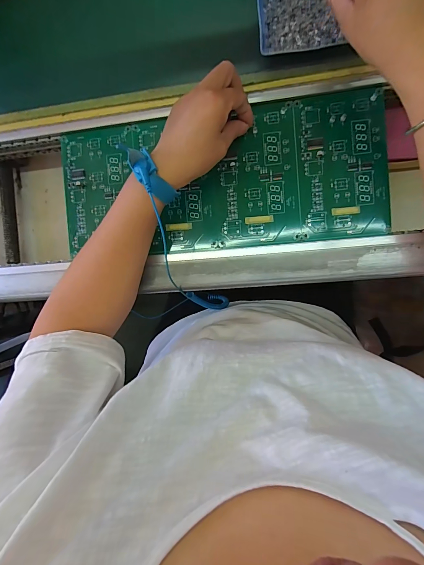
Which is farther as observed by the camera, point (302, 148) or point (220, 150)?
point (302, 148)

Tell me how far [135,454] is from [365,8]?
1.313ft

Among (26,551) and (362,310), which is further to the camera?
(362,310)

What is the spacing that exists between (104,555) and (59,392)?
0.150 meters

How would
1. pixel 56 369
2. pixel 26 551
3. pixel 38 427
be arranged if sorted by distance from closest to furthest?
pixel 26 551, pixel 38 427, pixel 56 369

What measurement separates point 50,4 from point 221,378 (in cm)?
54.4

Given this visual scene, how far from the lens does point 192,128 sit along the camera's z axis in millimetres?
306

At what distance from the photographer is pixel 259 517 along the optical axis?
0.189 m

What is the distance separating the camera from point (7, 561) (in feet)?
0.531

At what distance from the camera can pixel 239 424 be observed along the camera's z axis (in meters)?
0.244

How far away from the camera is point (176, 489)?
202 mm

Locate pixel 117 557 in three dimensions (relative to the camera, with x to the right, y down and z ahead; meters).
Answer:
(-0.053, 0.156, 0.172)

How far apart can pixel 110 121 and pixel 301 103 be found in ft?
0.807

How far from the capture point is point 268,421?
0.245m

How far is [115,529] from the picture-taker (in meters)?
0.181

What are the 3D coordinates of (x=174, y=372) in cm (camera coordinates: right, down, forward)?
(-3.6, 8.7, 29.3)

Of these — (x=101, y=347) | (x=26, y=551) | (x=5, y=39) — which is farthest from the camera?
(x=5, y=39)

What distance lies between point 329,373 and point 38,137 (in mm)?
474

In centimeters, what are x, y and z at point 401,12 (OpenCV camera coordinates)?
(15.0, -21.3, 24.0)

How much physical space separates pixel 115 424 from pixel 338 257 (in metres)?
0.289

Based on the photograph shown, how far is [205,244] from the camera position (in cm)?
38.8

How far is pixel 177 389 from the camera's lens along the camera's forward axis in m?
0.271

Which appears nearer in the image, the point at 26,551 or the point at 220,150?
the point at 26,551
